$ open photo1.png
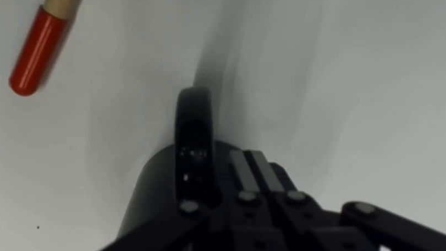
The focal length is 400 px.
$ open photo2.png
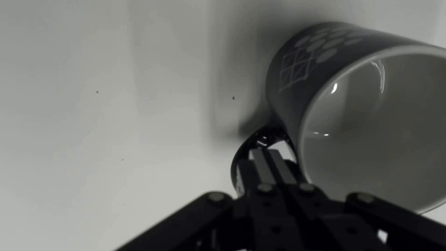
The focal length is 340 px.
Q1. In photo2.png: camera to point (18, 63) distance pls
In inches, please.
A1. Point (18, 63) sits about 9.3 inches away.

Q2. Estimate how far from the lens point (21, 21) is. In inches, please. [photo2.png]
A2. 9.0 inches.

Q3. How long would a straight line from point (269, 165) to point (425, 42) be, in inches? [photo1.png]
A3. Somewhere around 4.4 inches.

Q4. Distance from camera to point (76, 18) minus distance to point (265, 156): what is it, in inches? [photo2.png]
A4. by 2.6 inches

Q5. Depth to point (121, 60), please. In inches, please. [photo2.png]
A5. The camera is 9.4 inches from point (121, 60).

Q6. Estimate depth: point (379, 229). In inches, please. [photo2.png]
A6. The camera is 4.6 inches from point (379, 229).

